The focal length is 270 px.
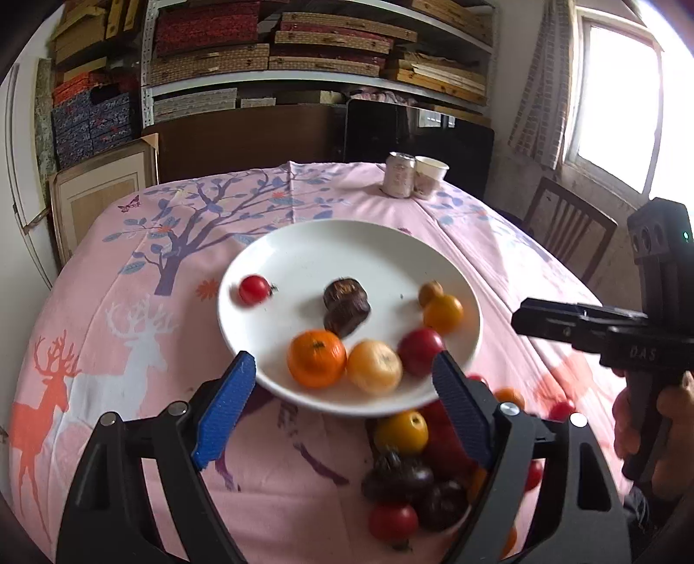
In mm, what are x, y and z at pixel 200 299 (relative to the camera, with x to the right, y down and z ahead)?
(-157, 15, 263)

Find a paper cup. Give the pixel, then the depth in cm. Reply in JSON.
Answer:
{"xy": [430, 175], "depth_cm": 51.0}

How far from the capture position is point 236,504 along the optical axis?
123mm

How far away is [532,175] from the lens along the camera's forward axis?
1.17m

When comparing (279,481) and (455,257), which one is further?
(455,257)

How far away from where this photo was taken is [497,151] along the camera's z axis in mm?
1341

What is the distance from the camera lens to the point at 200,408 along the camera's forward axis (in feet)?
0.24

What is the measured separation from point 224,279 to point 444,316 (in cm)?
21.2

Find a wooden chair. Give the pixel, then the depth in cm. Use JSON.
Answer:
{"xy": [568, 225], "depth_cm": 69.2}

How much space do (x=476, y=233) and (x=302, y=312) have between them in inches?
14.22

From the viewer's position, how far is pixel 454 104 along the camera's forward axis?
1.24 m

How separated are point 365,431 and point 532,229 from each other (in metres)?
1.00

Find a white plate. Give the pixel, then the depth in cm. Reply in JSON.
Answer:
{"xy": [303, 247], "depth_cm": 32.5}

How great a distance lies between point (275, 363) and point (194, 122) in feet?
3.88

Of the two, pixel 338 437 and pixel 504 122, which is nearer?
pixel 338 437

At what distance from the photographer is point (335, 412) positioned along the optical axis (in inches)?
6.26

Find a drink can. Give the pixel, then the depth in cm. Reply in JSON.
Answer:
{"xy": [397, 174], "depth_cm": 50.9}

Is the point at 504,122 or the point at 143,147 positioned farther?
the point at 504,122

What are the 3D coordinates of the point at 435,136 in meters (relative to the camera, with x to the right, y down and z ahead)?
(0.488, -0.792, 1.192)

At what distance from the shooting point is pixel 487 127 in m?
1.30

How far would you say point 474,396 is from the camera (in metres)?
0.08
